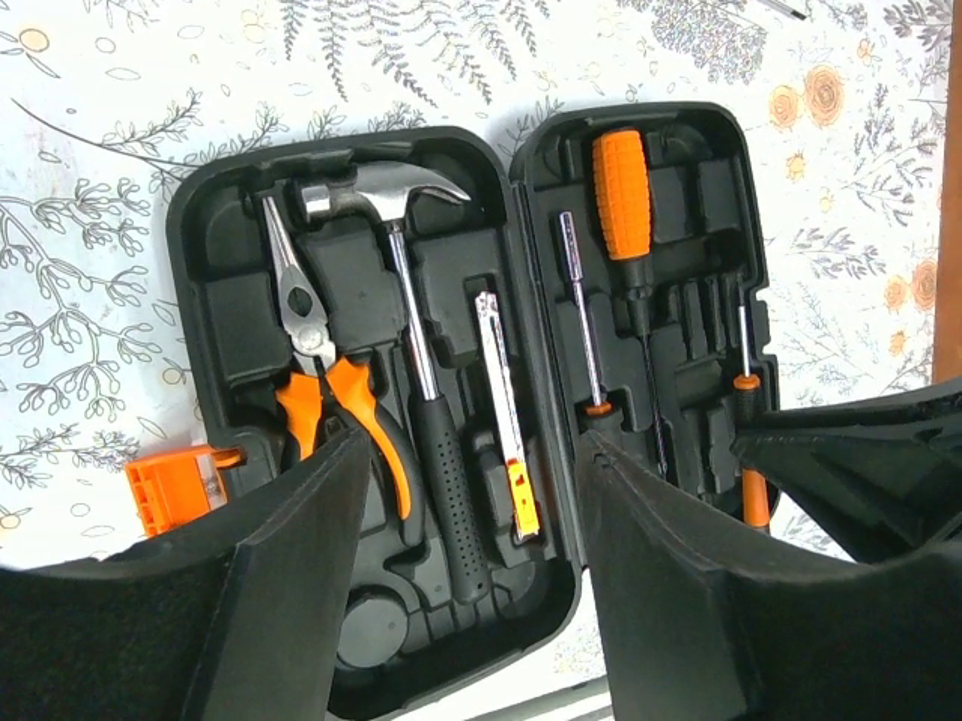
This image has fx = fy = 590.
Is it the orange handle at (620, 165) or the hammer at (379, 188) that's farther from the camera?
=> the orange handle
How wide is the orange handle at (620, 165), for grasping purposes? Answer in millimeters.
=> 26 millimetres
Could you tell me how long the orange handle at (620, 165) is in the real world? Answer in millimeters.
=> 61 millimetres
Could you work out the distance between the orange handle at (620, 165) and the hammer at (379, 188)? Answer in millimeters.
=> 121 millimetres
